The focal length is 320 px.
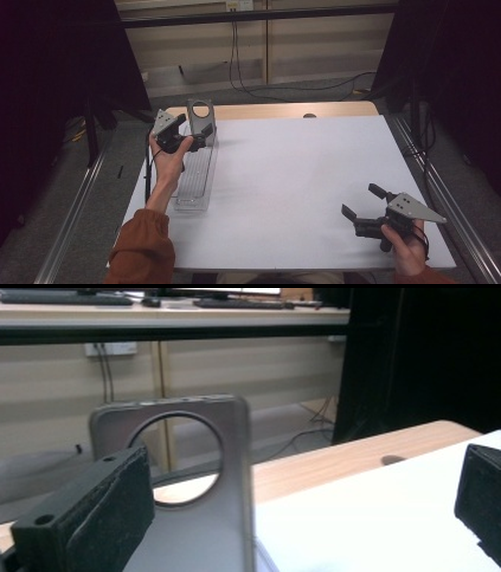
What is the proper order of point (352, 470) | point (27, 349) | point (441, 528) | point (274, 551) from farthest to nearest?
1. point (27, 349)
2. point (352, 470)
3. point (441, 528)
4. point (274, 551)

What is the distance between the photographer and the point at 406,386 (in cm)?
149.2

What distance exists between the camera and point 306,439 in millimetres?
1941

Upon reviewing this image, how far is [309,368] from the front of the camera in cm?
177.5

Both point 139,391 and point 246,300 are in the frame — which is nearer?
point 139,391

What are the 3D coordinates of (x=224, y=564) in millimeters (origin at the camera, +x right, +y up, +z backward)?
(-16, -80, -192)

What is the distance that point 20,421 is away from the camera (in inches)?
46.24

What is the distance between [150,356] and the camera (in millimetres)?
1307

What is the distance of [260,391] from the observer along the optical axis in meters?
1.676

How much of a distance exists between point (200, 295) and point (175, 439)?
0.728m

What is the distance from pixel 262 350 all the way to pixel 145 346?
561 mm

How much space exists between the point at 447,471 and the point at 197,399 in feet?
1.279

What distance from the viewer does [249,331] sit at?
1.063 m

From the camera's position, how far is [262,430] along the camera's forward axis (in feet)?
6.610

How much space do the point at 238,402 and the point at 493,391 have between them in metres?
1.369

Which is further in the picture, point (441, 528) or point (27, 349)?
point (27, 349)

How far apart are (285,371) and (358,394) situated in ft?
1.400

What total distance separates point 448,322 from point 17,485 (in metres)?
2.044

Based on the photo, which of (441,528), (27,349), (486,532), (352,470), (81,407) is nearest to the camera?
(486,532)

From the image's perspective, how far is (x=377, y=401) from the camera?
4.940ft

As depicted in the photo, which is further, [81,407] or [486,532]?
[81,407]

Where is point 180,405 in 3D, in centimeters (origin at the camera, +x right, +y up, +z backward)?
(-3.4, 1.2, -16.2)

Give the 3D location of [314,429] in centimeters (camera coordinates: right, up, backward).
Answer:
(42.0, 0.4, -208.1)
